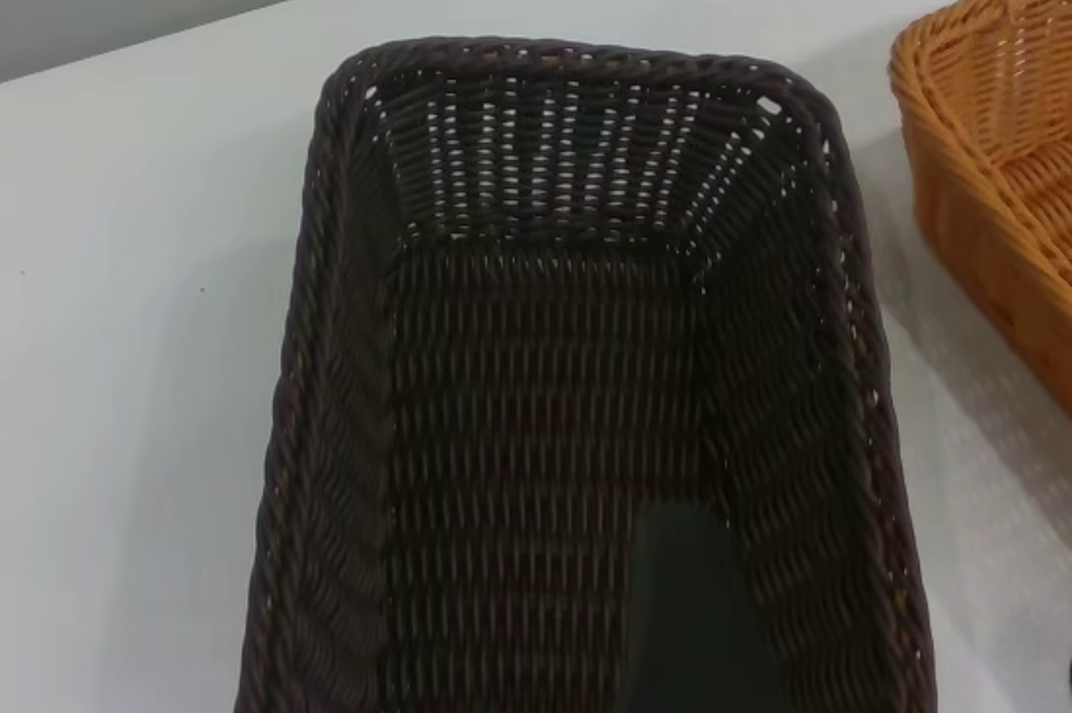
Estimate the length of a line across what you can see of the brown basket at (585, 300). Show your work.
Actual span ≈ 21.0 cm
Opposite edges: (275, 408), (889, 408)
Span in the image = 889 - 275 = 614 px
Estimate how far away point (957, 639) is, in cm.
47.5
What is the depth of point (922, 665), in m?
0.369
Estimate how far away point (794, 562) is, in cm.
43.1
